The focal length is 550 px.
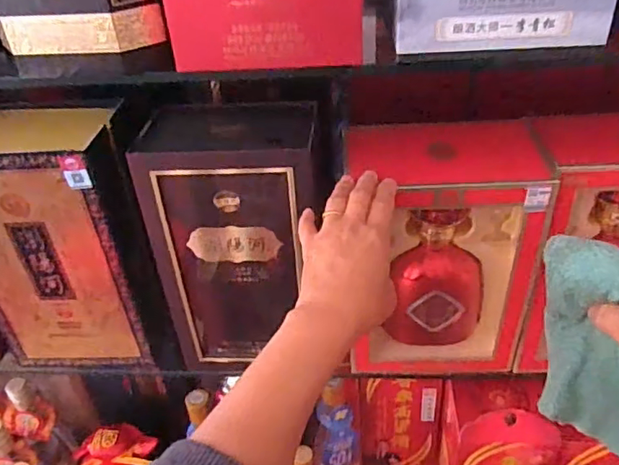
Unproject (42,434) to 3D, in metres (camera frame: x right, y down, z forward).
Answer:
(-0.419, 0.316, 0.861)

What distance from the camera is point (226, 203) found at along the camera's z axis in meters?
0.523

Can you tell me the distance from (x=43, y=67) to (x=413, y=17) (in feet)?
0.980

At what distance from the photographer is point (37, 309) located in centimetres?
63.6

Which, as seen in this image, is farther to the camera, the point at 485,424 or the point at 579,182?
the point at 485,424

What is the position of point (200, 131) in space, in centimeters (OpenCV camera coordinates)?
(-10.8, -10.0, 54.4)

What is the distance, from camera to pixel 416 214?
0.556 meters

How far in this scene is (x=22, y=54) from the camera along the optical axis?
17.48 inches

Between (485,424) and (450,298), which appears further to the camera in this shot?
(485,424)

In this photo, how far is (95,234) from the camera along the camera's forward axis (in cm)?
57.0

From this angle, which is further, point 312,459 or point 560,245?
point 312,459

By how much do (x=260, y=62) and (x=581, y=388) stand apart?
0.351 meters

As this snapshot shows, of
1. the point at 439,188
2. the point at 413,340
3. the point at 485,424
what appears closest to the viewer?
the point at 439,188

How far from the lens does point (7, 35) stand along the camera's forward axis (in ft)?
1.437

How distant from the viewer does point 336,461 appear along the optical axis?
32.29 inches

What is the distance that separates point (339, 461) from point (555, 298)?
53.0 centimetres

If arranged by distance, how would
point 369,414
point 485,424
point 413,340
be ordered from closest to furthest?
point 413,340 → point 485,424 → point 369,414

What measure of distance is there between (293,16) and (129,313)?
1.275ft

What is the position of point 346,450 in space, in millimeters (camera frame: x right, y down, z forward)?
(56, 326, 823)

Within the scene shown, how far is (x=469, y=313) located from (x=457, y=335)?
0.031 metres

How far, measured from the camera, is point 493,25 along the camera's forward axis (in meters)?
0.413

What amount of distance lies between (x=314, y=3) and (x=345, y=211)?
159mm

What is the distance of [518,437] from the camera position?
2.286 ft
